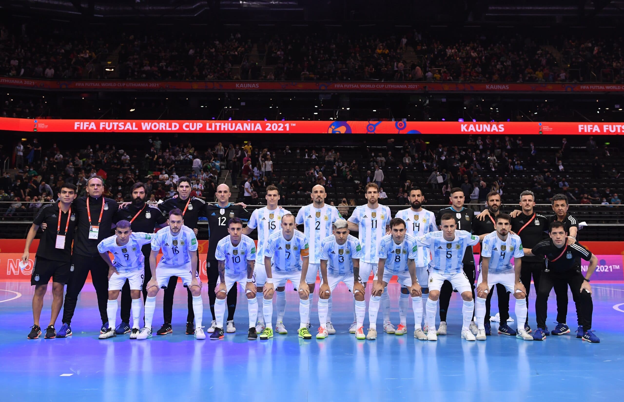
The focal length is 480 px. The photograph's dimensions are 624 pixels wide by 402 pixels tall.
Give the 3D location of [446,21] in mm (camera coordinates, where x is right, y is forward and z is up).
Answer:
(11005, 39562, 14697)

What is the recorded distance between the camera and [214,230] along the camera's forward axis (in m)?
9.16

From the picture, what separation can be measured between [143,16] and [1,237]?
25003mm

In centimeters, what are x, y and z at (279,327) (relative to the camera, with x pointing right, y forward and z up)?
(-60, 890, -234)

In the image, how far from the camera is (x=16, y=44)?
33.5 meters

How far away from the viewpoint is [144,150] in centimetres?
3284

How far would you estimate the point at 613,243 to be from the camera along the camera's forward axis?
788 inches

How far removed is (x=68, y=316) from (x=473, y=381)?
22.2ft

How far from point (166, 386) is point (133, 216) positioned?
4.14 metres

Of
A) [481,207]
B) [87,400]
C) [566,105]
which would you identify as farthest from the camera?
[566,105]

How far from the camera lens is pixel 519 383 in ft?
19.4

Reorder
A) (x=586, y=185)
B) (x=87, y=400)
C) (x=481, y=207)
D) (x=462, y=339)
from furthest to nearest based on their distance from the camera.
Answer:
1. (x=586, y=185)
2. (x=481, y=207)
3. (x=462, y=339)
4. (x=87, y=400)

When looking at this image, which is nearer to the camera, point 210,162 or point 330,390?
point 330,390

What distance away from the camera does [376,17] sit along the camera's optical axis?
1566 inches

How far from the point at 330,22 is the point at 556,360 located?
121 feet

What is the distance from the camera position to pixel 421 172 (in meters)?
27.8

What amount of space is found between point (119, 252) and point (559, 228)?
7595 mm

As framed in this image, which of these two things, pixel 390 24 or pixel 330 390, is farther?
pixel 390 24

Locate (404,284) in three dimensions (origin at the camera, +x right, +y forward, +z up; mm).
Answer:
(1666, 8703, -1512)

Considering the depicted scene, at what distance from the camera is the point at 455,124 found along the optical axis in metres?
31.2

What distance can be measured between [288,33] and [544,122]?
20.4m

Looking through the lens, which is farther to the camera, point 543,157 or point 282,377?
point 543,157

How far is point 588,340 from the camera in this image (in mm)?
8156
